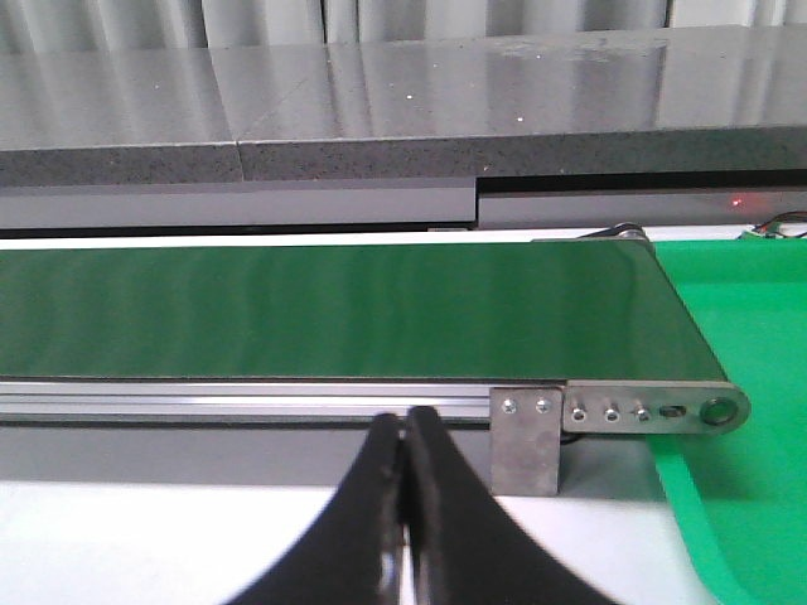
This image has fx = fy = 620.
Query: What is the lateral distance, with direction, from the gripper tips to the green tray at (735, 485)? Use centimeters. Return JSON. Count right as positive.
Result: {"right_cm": 16.4}
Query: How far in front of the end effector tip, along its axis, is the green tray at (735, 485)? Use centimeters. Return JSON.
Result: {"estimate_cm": 16.3}
